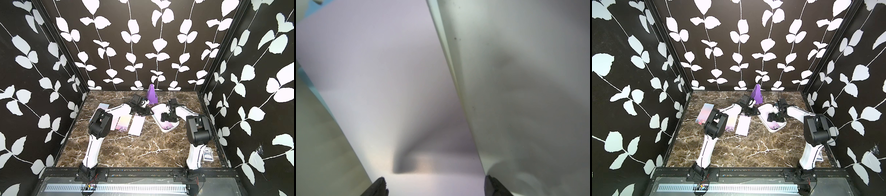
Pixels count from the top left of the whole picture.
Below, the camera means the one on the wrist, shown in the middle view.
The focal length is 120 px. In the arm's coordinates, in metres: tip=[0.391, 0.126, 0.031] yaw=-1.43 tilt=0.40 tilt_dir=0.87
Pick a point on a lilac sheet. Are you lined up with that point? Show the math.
Lilac sheet: at (379, 75)
Going straight down, the gripper lands at: (438, 176)
Gap right in the picture ≈ -0.038 m
Gap up in the picture ≈ 0.075 m
Picture right, in the arm's axes = (cos(yaw), sin(yaw)) = (cos(-1.43), sin(-1.43)) = (0.140, -0.990)
Picture up, in the arm's axes = (-sin(yaw), cos(yaw)) = (0.990, 0.140)
Move = gap right * picture right + gap up * picture up = -0.038 * (0.140, -0.990) + 0.075 * (0.990, 0.140) = (0.069, 0.048) m
New position = tip + move = (0.391, 0.126) + (0.069, 0.048) = (0.460, 0.174) m
Distance to move = sqrt(0.069^2 + 0.048^2) = 0.084 m
Lined up (within 0.02 m)? 0.084 >= 0.02, so no
